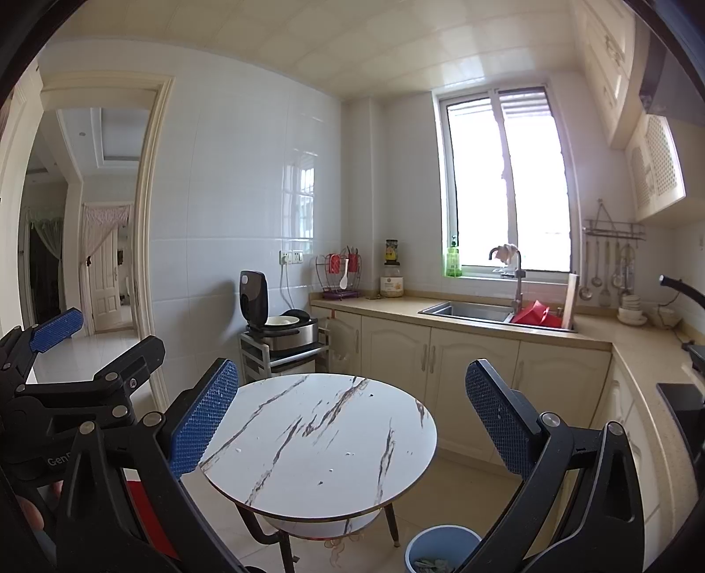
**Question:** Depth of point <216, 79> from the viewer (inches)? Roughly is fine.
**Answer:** The camera is 46 in from point <216, 79>.

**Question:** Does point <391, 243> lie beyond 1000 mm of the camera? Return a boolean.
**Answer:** true

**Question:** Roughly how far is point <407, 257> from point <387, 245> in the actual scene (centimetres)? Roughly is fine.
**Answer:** About 17 cm apart.

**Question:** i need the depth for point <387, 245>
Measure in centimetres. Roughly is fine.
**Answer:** Approximately 187 cm.

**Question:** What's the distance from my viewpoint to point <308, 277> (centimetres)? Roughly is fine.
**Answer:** Somewhere near 177 cm.

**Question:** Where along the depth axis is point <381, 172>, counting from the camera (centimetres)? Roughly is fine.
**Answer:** It's roughly 191 cm from the lens.

